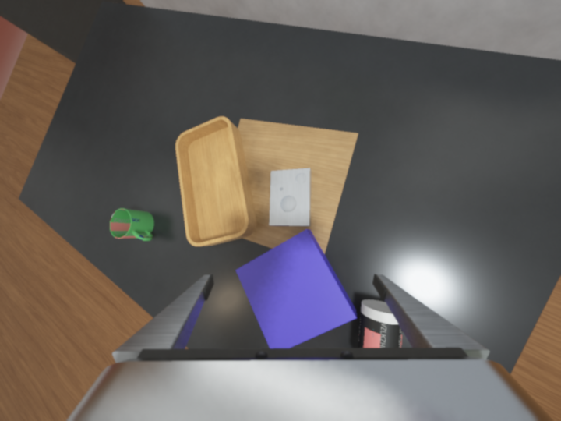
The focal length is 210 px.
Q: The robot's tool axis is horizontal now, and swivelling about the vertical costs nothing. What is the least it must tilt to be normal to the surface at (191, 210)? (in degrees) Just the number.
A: 0
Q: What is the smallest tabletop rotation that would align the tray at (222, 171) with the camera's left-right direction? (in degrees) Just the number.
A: 78
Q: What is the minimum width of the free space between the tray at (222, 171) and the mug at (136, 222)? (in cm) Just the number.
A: 12
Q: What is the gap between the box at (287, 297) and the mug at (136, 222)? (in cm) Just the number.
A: 26
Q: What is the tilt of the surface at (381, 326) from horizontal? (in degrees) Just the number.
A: 6
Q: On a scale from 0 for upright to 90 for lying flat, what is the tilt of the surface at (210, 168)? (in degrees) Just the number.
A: 90
